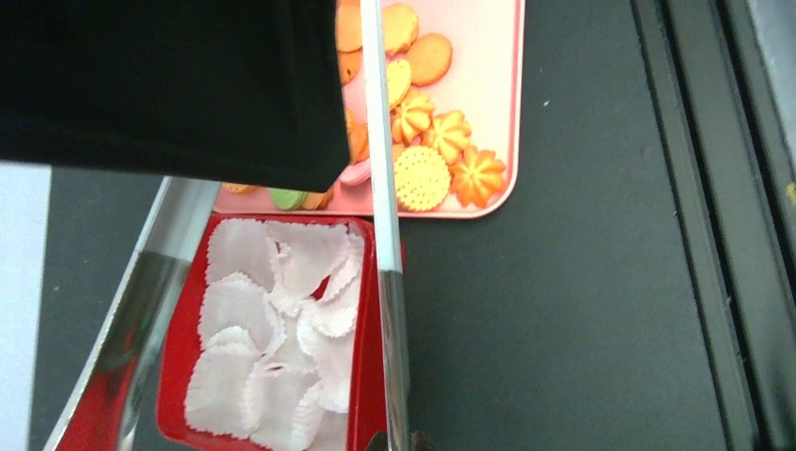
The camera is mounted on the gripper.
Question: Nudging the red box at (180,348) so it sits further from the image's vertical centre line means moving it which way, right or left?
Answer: left

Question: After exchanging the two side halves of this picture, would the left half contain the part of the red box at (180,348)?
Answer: no

